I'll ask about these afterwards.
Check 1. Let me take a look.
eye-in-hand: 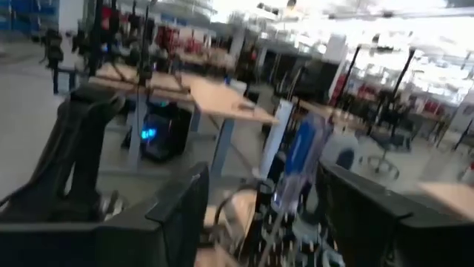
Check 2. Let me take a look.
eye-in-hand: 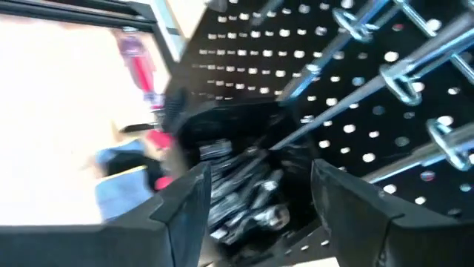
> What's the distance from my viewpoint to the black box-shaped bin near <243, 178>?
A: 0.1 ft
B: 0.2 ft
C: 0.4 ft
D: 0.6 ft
D: 0.6 ft
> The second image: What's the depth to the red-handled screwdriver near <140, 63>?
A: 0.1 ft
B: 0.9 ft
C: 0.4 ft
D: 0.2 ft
B: 0.9 ft
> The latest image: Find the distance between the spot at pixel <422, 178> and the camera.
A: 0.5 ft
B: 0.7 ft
A: 0.5 ft
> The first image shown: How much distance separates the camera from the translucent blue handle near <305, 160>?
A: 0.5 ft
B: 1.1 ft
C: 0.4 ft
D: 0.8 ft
D: 0.8 ft
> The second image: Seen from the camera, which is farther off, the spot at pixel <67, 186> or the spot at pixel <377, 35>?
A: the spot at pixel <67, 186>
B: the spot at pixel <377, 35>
A: the spot at pixel <67, 186>
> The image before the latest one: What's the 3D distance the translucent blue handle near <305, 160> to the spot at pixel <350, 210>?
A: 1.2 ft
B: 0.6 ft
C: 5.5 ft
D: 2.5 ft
B: 0.6 ft
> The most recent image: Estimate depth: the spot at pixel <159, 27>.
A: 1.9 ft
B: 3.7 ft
A: 1.9 ft
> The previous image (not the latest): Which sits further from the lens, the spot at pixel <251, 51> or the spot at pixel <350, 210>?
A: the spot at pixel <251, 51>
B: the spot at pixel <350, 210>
A: the spot at pixel <251, 51>
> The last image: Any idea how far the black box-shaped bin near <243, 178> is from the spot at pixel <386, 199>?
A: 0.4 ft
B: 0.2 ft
A: 0.4 ft
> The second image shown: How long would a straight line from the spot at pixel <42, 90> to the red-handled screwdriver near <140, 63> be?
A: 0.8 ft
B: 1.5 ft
A: 0.8 ft
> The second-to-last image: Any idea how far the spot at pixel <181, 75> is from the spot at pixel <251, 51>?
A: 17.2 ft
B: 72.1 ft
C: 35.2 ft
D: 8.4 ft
D: 8.4 ft
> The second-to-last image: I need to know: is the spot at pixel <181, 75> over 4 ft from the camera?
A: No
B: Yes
B: Yes
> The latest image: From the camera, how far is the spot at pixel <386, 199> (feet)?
0.2 ft
